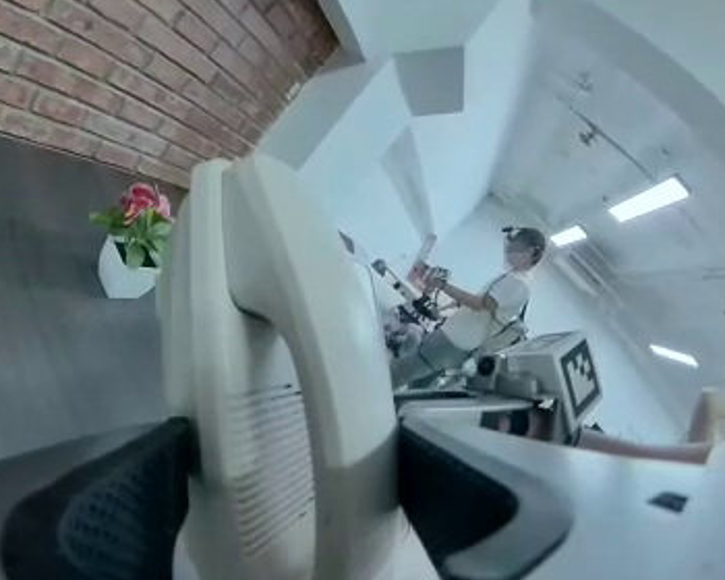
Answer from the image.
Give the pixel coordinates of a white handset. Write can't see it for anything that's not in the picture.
x=276, y=440
